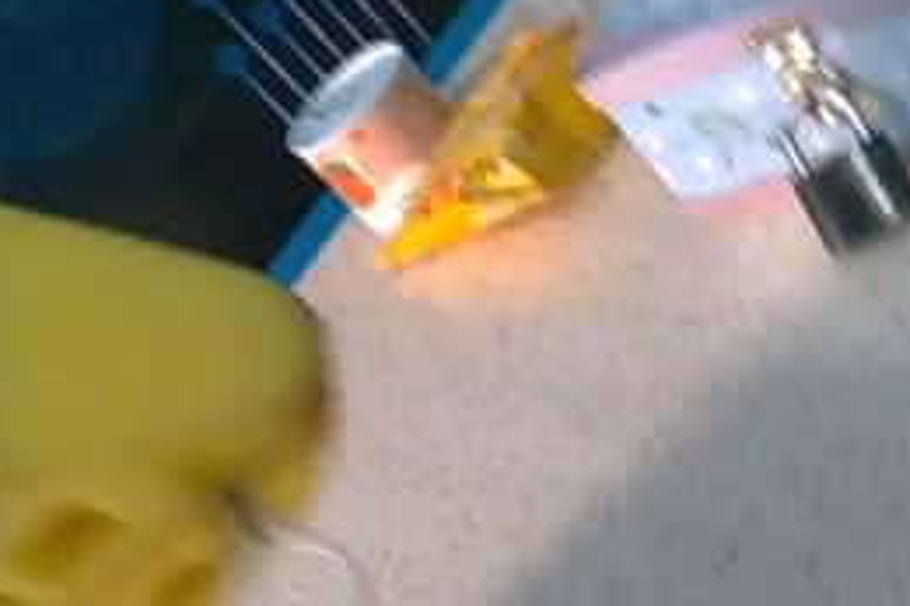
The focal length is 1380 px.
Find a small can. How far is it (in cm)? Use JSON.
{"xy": [369, 127], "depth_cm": 67.0}
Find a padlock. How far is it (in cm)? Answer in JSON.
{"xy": [859, 194], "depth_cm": 42.1}
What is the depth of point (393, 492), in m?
0.534
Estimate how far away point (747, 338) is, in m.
0.443
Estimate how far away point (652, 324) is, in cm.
48.5
